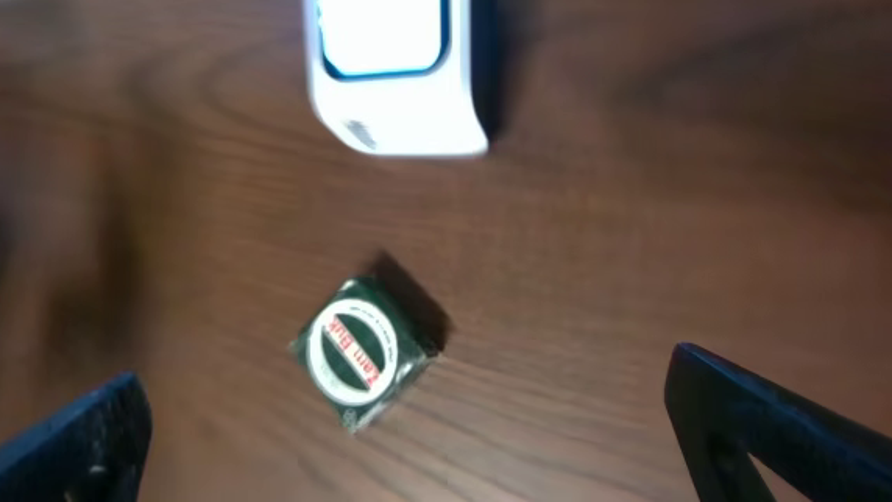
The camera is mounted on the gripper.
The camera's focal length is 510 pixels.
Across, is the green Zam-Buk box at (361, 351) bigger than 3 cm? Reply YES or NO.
YES
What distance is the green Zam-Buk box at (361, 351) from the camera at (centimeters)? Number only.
27.3
